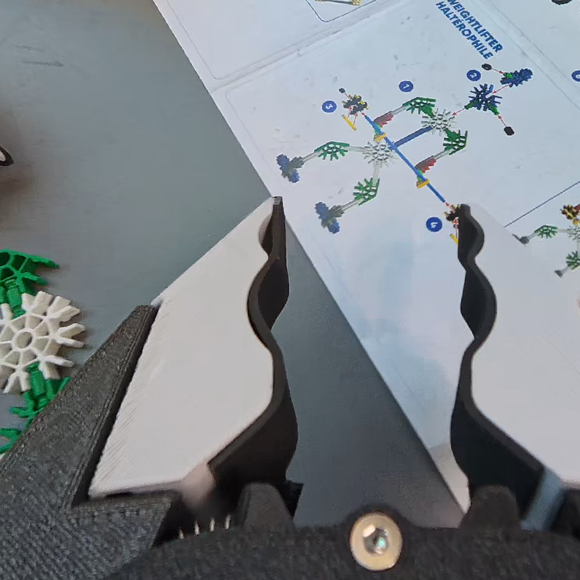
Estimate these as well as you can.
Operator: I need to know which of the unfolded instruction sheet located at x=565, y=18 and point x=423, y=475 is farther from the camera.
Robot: the unfolded instruction sheet located at x=565, y=18
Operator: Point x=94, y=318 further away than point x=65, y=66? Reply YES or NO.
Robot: NO
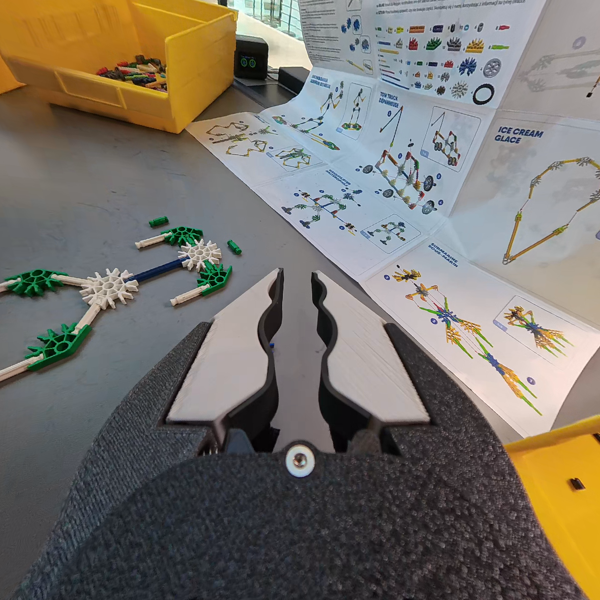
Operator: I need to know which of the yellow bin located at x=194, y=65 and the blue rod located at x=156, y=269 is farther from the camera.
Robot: the yellow bin
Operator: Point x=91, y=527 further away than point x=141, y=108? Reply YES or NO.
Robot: NO
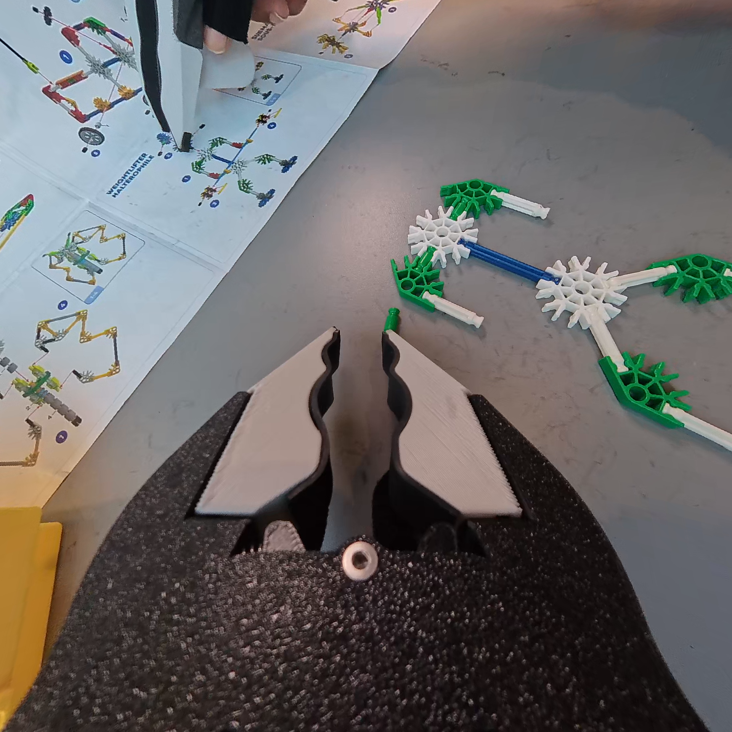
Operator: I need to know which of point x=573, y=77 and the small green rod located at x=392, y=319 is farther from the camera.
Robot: point x=573, y=77
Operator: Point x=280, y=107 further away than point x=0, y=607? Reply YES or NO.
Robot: YES
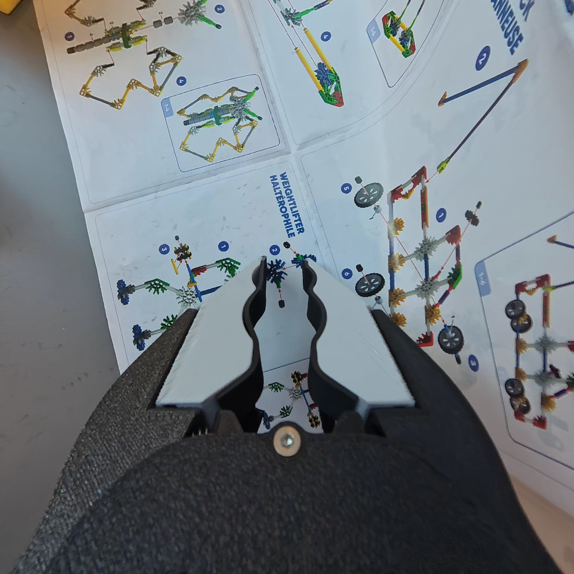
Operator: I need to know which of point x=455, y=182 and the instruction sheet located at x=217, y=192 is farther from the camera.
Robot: the instruction sheet located at x=217, y=192
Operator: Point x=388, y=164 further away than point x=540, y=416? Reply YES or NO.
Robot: YES
